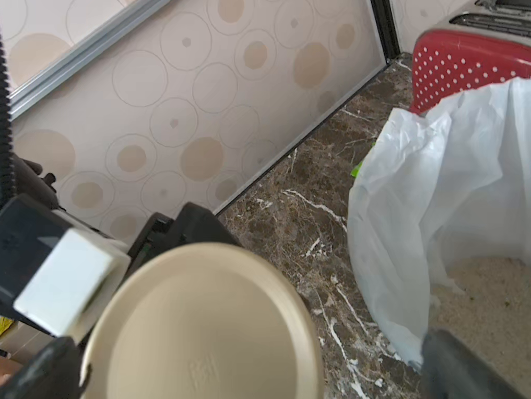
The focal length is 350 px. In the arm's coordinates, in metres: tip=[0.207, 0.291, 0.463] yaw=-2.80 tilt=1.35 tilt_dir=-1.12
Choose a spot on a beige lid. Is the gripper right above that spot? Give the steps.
Beige lid: at (202, 359)
Going straight down, the gripper lands at: (292, 387)
Offset right in the image: about -0.026 m
Offset up in the image: about 0.008 m
Image right, in the arm's axes = (cos(yaw), sin(yaw)) = (cos(-2.80), sin(-2.80)) = (-0.942, -0.335)
Image up, in the arm's axes = (-sin(yaw), cos(yaw)) = (0.335, -0.942)
Move = offset right * image right + offset up * image up = -0.026 * (-0.942, -0.335) + 0.008 * (0.335, -0.942) = (0.027, 0.001) m
Goal = tip + move = (0.207, 0.291) + (0.027, 0.001) = (0.234, 0.292) m
Distance to move = sqrt(0.027^2 + 0.001^2) = 0.027 m
Lined up (within 0.02 m)? 0.027 >= 0.02, so no
